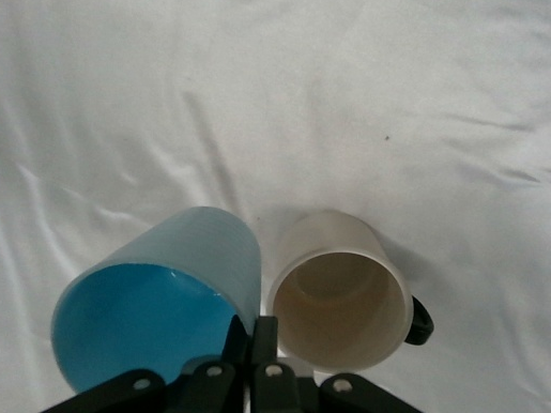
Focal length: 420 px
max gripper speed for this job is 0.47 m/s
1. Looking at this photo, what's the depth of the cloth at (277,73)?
About 30.6 cm
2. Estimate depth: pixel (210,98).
About 31.4 cm
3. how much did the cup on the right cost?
can't tell from a photo
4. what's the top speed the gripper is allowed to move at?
the gripper's max speed is 0.47 m/s.
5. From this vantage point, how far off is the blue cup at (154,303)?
About 21.2 cm
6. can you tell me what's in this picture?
a black gripper is in front of two cups, one blue inside and one cream with a dark handle, lying on a wrinkled white cloth.
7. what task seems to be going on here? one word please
grasping
